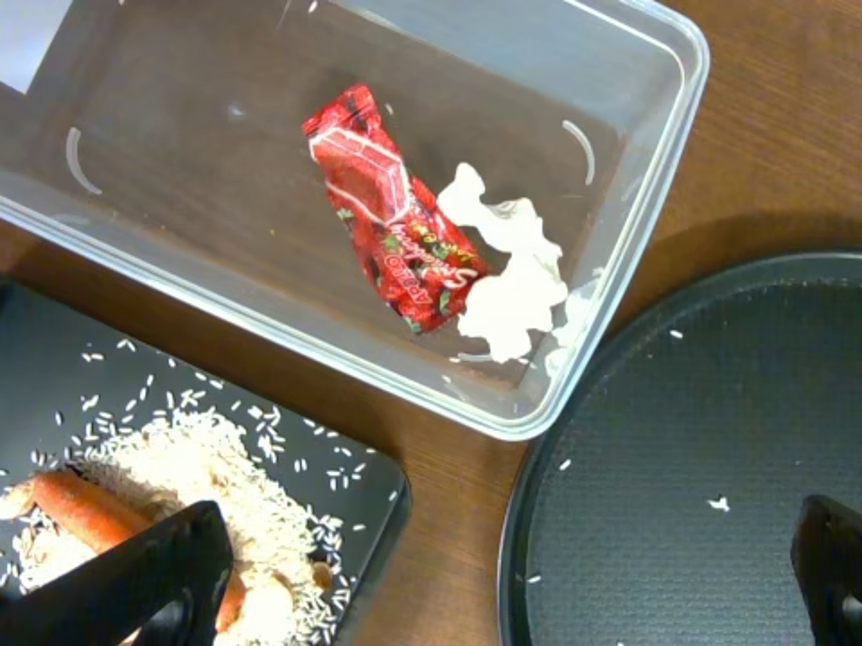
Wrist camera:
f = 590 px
Could you tell me whether the red foil wrapper at (421,261) would fit into a gap 1.9cm wide? (Y/N)

N

depth of the red foil wrapper at (421,261)
Answer in centimeters.

around 31.4cm

What is the distance between the camera and the shallow black tray at (861,383) in centimeters?

around 32.7cm

The length of the red foil wrapper at (421,261) is what in centimeters?

around 12.9cm

Determine the distance from the red foil wrapper at (421,261) to the shallow black tray at (861,383). Answer in centimeters.

around 25.5cm

